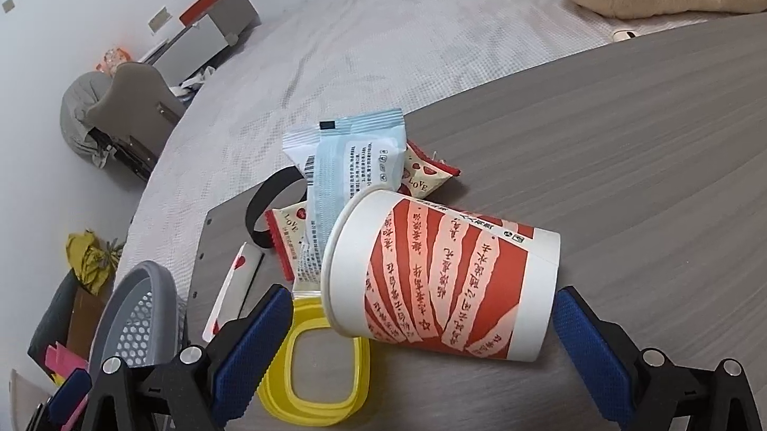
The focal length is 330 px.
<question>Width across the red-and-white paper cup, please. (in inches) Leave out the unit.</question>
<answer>2.1</answer>
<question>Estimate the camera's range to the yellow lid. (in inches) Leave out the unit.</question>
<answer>6.1</answer>
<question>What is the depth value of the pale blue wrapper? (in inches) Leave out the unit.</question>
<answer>6.0</answer>
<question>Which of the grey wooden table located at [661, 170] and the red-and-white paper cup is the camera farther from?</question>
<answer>grey wooden table</answer>
